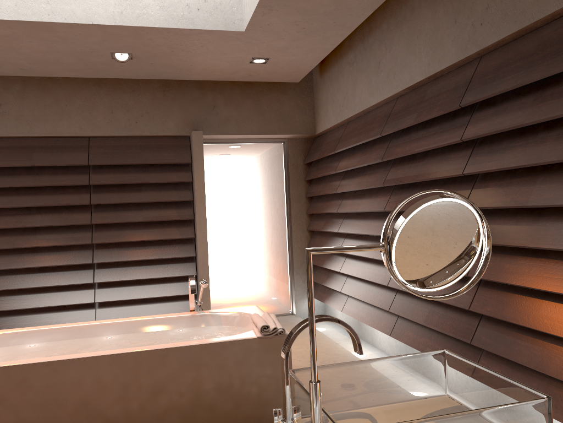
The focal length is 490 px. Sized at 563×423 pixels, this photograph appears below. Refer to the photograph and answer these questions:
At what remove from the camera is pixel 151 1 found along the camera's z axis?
134 inches

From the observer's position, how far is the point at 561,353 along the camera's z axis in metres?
2.17

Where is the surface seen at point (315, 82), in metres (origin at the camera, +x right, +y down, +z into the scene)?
(0.37, -1.39, 5.28)

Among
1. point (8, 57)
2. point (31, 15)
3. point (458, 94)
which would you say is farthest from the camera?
point (8, 57)

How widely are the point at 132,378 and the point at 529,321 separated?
1956 mm

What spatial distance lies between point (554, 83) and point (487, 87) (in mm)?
380

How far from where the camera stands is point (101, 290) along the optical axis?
475 centimetres

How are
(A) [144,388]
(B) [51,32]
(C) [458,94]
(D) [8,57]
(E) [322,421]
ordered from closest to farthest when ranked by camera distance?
(E) [322,421], (A) [144,388], (C) [458,94], (B) [51,32], (D) [8,57]

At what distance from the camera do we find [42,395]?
7.75 ft

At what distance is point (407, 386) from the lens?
1.18 metres

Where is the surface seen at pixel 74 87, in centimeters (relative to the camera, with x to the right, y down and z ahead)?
(-201, -120, 473)

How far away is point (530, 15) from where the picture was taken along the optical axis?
7.53 feet

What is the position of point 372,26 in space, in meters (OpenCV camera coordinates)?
(0.73, -1.48, 3.90)

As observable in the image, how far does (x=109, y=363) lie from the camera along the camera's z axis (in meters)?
2.44

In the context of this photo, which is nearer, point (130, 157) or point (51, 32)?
point (51, 32)

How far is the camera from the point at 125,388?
246cm

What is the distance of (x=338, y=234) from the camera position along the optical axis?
4.84 meters

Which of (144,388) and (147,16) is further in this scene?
(147,16)

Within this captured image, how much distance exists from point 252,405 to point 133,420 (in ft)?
2.01

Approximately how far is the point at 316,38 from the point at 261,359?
2.46m

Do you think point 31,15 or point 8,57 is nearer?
point 31,15

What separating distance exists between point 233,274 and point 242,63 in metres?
2.28

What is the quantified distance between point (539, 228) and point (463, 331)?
33.1 inches
